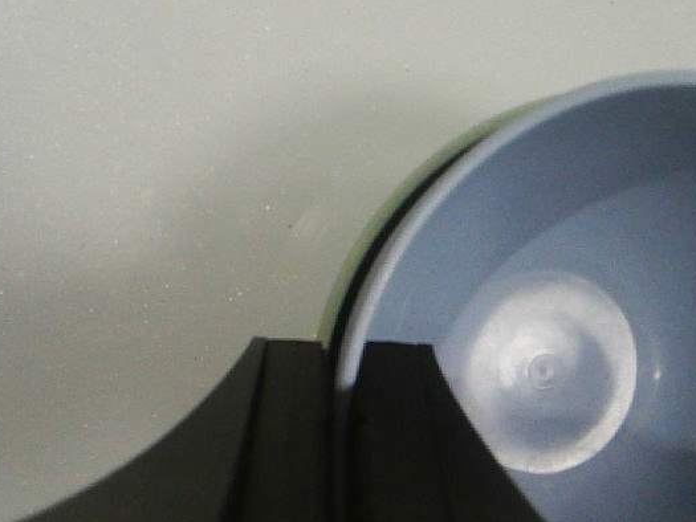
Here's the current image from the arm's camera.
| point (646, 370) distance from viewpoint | 17.5 cm |
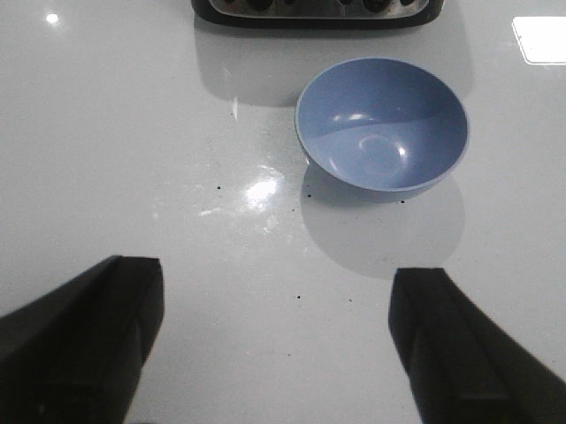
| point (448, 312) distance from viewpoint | 8.8 cm |
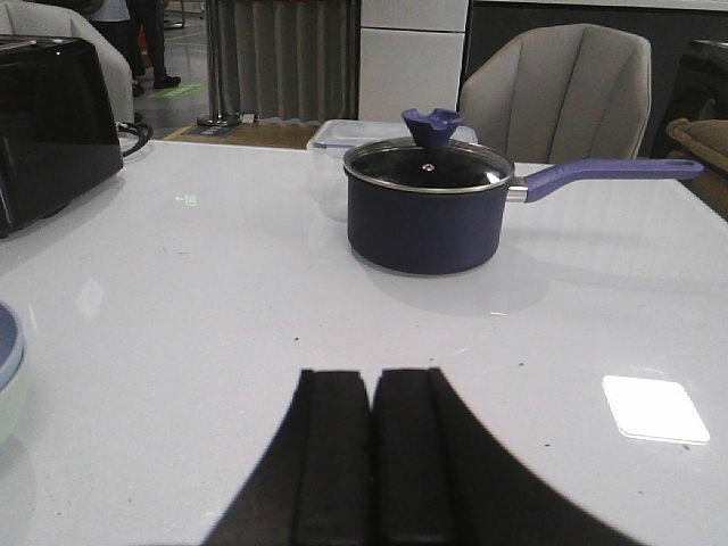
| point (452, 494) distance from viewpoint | 8.1 cm |
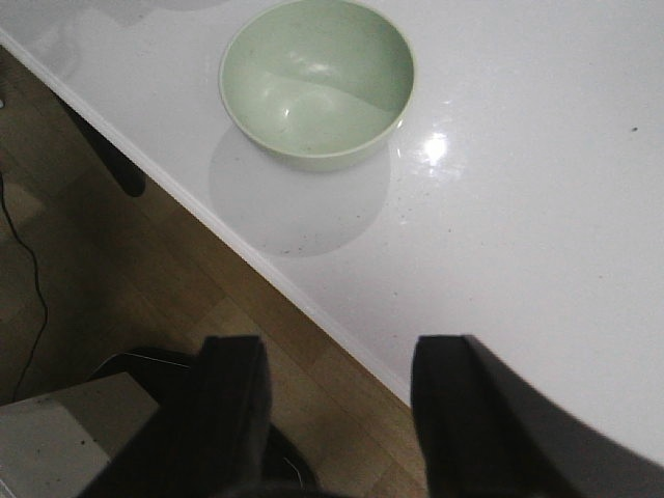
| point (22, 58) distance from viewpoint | 43.0 cm |
